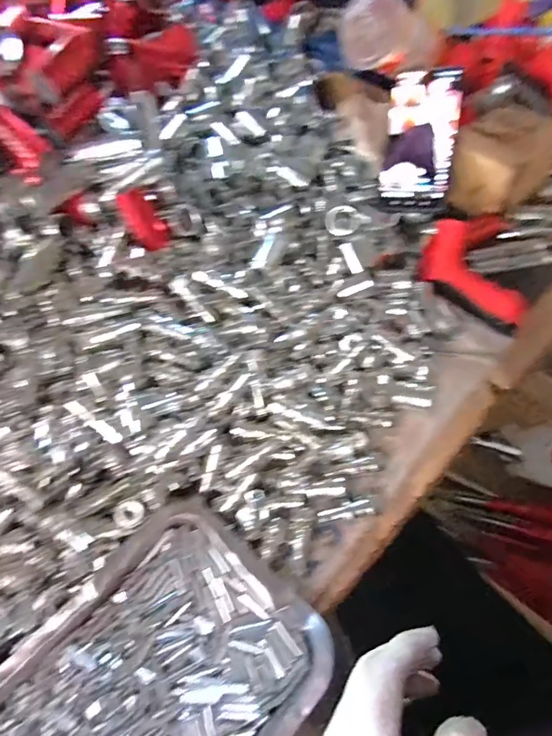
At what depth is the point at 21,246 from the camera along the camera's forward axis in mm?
407

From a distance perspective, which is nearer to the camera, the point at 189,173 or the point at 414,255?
the point at 189,173

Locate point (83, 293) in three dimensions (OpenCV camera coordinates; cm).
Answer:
(-18.2, -7.0, 42.2)

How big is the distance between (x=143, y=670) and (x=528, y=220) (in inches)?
23.09

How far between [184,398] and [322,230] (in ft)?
0.81

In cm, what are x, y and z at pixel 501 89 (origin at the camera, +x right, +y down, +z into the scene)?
(25.2, -31.2, 50.1)

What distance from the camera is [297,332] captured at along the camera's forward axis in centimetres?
42.0

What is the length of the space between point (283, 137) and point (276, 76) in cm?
8.9

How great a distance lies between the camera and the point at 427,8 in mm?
559

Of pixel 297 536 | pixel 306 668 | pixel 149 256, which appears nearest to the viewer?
pixel 306 668

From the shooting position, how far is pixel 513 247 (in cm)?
53.1

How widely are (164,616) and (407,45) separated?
23.56 inches

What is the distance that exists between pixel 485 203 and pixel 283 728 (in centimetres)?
54.0

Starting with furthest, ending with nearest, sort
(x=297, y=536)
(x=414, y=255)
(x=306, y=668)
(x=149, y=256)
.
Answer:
(x=414, y=255) → (x=149, y=256) → (x=297, y=536) → (x=306, y=668)

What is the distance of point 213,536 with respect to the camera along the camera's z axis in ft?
1.21

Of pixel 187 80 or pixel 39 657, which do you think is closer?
pixel 39 657

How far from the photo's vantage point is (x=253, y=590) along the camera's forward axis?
1.157ft

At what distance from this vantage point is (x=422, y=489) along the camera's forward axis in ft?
1.31

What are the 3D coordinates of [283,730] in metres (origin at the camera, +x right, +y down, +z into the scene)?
(0.005, 0.242, 0.298)

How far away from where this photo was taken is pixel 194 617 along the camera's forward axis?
0.35 m

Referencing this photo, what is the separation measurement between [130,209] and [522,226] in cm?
43.9

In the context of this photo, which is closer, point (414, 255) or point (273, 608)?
point (273, 608)

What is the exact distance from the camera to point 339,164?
1.670 ft
